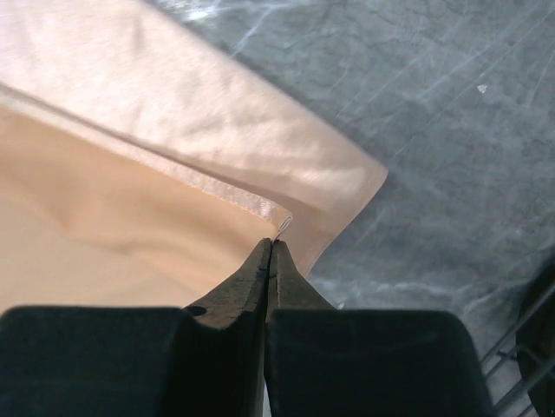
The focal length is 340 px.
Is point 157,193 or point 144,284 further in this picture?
point 144,284

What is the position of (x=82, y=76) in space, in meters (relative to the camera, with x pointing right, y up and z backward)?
(-0.102, 0.065, -0.171)

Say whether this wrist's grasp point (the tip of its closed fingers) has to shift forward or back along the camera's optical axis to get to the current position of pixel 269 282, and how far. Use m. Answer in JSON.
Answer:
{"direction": "back", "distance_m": 0.049}

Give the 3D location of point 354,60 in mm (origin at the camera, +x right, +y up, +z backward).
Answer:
(35, 74, -171)

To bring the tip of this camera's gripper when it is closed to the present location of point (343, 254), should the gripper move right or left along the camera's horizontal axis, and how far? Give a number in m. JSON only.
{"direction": "right", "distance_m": 0.042}

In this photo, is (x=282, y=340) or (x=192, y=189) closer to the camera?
(x=282, y=340)

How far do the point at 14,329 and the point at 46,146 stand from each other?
18.4 centimetres

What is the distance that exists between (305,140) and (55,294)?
18.9cm

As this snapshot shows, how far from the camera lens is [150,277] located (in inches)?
8.40

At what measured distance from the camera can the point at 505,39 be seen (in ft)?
0.554

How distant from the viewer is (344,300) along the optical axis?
22.3 cm

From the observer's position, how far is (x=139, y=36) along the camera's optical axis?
16.5 cm

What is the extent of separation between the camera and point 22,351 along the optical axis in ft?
0.103

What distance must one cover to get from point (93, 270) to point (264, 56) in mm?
163

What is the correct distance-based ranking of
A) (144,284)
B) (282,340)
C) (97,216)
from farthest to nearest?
(144,284), (97,216), (282,340)

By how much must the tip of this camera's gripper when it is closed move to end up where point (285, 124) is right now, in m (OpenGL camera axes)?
(0.006, 0.062, -0.031)

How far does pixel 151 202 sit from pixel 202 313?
131 millimetres

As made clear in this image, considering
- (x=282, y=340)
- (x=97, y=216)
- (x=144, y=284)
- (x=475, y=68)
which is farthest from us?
(x=144, y=284)

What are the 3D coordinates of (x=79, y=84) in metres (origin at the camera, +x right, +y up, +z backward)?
(-0.104, 0.062, -0.172)

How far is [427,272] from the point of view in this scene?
0.217m

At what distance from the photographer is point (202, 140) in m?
0.183

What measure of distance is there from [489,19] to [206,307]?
18.7 cm

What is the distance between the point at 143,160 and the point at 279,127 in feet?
0.250

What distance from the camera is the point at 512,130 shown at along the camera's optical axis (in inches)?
7.30

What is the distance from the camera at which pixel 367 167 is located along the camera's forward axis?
0.624 feet

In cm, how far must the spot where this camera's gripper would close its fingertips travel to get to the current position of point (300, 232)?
5.1

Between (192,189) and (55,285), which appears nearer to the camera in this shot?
(192,189)
